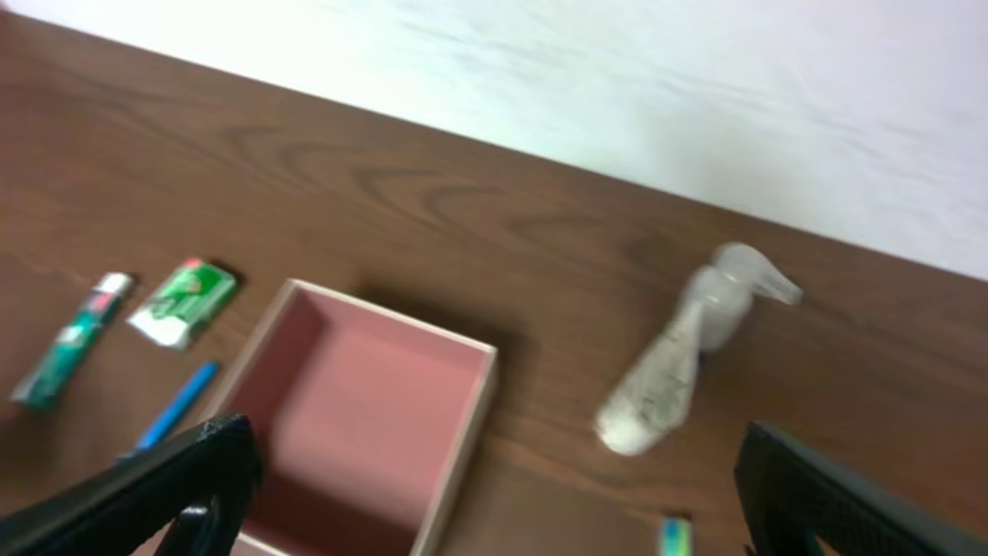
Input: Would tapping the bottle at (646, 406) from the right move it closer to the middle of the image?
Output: Yes
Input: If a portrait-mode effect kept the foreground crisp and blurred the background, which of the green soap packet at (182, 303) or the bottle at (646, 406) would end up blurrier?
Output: The green soap packet
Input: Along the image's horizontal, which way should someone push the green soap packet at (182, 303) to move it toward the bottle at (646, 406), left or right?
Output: Right
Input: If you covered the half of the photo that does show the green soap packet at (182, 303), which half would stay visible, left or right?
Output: Right
